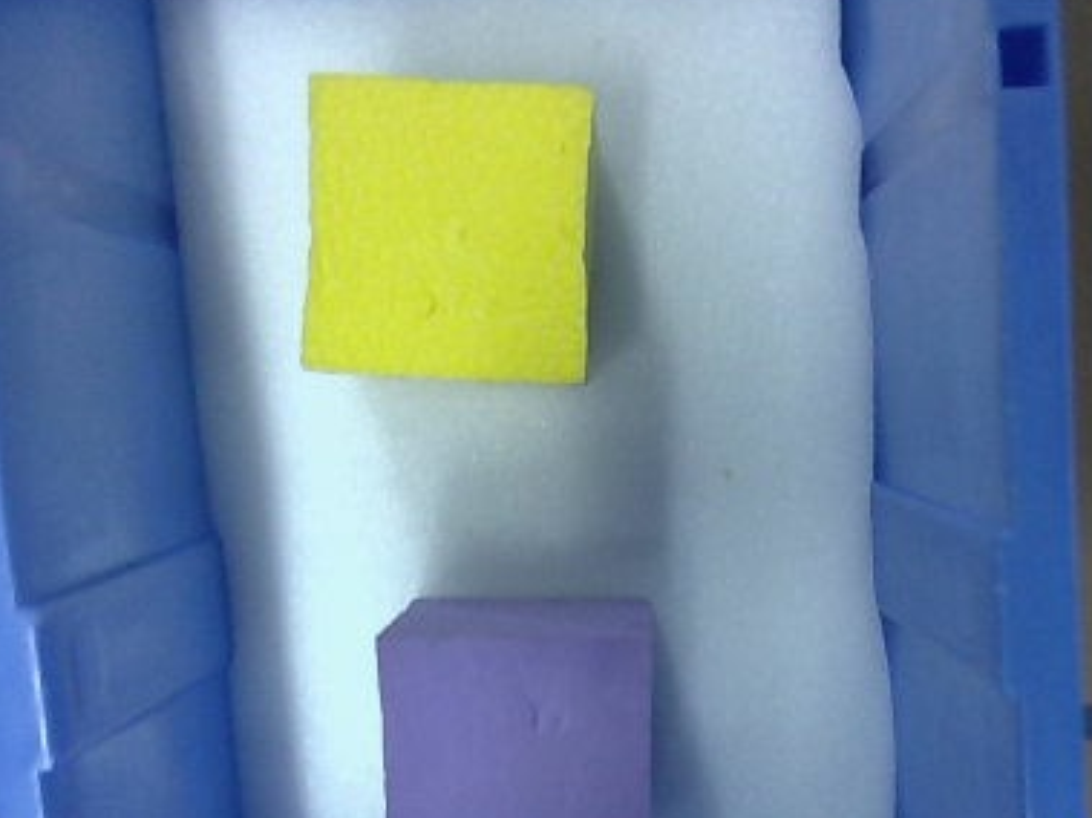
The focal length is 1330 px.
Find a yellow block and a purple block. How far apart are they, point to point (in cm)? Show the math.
Yellow block: pixel (448, 226), depth ≈ 27.3 cm
Purple block: pixel (522, 747), depth ≈ 28.6 cm
Difference across the image ≈ 10.9 cm
Depth difference = 28.6 − 27.3 = 1.3 cm
Distance = √(difference across the image² + depth difference²) = √(10.9² + 1.3²) = 11.0 cm
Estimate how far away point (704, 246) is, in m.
0.334
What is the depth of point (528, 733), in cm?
28.5
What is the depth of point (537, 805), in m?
0.287
